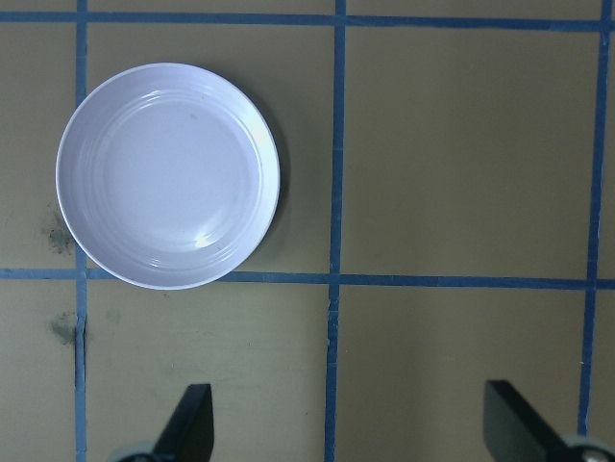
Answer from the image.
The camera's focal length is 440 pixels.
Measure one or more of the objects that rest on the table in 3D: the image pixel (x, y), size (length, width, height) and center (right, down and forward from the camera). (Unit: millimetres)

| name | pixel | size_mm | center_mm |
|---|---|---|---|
| white plate | [167, 176] | [191, 190, 23] | [-122, -48, 402] |

